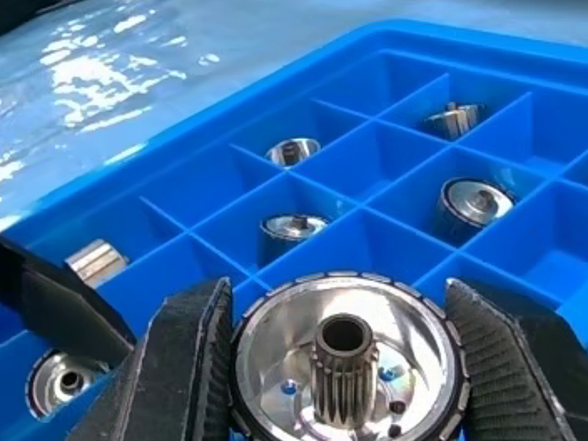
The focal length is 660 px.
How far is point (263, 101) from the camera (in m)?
0.333
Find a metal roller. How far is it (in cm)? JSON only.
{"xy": [348, 373], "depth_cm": 8.1}
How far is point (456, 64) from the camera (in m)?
0.335
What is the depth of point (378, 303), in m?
0.096
